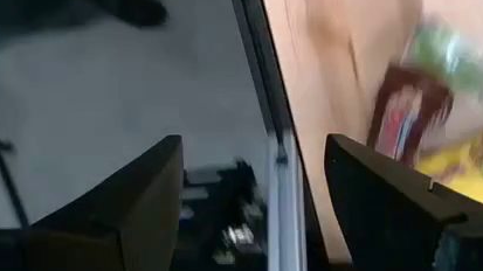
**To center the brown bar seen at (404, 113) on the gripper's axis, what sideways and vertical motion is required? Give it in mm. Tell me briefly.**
It's 105mm right and 47mm down in the gripper's frame.

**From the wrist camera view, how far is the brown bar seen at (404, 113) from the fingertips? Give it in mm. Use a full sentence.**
The brown bar seen at (404, 113) is located 171mm from the end effector's fingertips.

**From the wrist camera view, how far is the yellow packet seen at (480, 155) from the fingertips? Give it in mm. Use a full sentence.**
The yellow packet seen at (480, 155) is located 187mm from the end effector's fingertips.

